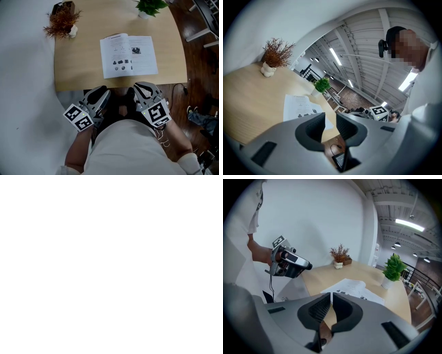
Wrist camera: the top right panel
* **true width of the green plant near <322, 84>:** 196 mm
* **deeper of the book near <300, 108> and the green plant near <322, 84>:** the green plant
* **the book near <300, 108>–the green plant near <322, 84> distance:** 380 mm
